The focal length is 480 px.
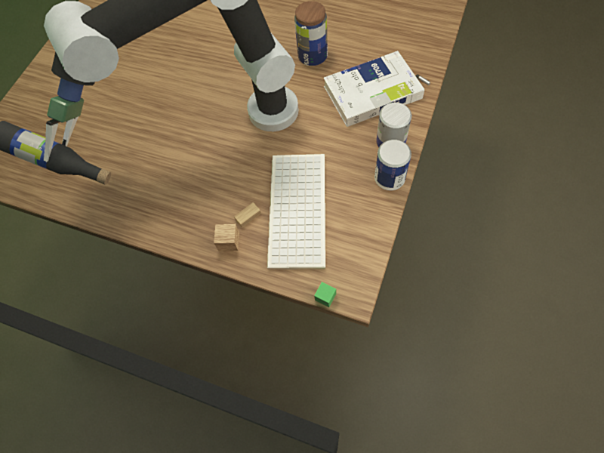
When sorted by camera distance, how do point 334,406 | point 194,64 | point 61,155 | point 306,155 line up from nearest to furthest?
point 61,155
point 306,155
point 194,64
point 334,406

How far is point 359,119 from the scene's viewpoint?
1227mm

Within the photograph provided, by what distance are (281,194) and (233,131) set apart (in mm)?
242

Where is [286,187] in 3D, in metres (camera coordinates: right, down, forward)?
(-0.037, -0.094, 1.147)

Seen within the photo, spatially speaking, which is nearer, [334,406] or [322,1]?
[322,1]

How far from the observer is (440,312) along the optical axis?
1.95 metres

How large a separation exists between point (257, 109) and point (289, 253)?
0.41 metres

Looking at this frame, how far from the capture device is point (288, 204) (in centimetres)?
112.6

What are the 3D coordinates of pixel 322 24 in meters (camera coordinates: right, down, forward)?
(0.051, -0.514, 1.214)

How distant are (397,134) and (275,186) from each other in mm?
314

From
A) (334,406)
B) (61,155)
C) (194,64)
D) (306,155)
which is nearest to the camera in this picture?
(61,155)

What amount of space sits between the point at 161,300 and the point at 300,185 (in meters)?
1.17

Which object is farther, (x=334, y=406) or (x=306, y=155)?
(x=334, y=406)

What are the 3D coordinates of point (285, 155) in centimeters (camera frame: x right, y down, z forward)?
(-4.2, -17.6, 119.0)

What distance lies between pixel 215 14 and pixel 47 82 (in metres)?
0.53

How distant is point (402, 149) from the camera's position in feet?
3.48

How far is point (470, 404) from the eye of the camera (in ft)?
5.89

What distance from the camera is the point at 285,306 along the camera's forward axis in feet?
6.59

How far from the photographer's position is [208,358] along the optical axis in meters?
1.93

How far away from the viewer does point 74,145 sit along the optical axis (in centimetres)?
126.6

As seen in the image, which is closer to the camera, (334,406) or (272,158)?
(272,158)

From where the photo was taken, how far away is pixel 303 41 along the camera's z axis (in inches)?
49.35

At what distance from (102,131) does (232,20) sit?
548 millimetres
